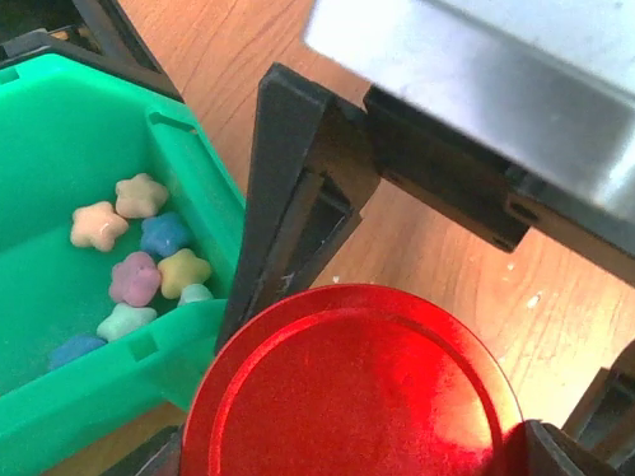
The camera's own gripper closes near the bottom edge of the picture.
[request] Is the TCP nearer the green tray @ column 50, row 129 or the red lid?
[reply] The red lid
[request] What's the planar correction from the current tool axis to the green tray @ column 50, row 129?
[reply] Left 4.7 inches, up 1.7 inches
